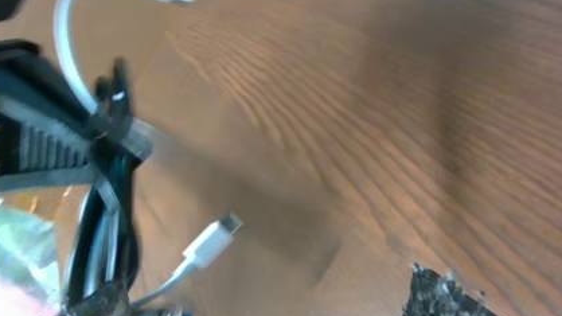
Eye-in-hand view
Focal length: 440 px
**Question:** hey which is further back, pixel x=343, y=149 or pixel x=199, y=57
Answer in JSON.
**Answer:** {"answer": "pixel x=199, y=57"}

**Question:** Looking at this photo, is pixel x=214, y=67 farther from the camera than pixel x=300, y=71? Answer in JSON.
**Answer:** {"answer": true}

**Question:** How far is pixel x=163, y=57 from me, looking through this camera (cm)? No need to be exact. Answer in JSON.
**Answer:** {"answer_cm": 80}

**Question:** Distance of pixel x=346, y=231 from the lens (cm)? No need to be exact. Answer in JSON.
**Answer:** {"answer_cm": 36}

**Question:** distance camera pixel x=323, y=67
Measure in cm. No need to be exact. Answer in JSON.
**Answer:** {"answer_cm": 46}

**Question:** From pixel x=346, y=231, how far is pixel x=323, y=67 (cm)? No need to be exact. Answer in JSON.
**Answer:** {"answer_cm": 19}

